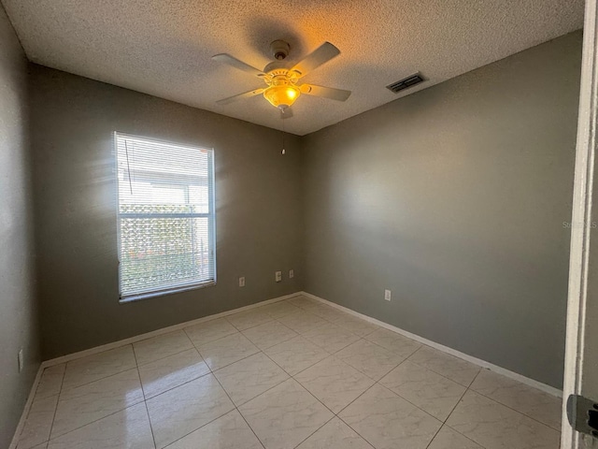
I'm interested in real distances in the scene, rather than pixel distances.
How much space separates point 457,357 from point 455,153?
5.95 ft

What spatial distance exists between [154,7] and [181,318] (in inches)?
106

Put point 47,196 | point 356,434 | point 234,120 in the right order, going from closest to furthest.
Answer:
point 356,434 < point 47,196 < point 234,120

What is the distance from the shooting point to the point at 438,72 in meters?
2.03

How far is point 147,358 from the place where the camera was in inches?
83.6

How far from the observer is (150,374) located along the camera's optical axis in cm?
192

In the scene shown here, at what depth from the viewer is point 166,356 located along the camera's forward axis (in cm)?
215

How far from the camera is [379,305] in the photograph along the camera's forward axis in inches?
108

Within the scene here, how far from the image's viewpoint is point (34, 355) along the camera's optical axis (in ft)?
5.81

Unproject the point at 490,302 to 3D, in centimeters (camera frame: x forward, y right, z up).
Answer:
(196, 157, -64)

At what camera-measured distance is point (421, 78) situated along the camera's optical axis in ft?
6.89

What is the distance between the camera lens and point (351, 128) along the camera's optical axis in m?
2.99

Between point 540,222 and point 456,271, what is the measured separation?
0.69m

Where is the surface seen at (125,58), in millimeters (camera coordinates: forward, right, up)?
(1862, -1352, 1293)

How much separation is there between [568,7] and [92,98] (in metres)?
3.53

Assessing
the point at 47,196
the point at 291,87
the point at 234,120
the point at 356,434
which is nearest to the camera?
the point at 356,434

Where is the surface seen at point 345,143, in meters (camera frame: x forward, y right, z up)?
(3.07, 0.59, 1.04)

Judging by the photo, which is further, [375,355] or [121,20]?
[375,355]

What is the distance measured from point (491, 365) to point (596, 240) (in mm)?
2182

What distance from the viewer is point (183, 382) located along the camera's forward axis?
72.1 inches

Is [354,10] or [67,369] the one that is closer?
[354,10]

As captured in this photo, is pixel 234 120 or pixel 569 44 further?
pixel 234 120

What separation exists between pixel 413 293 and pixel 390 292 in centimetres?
26
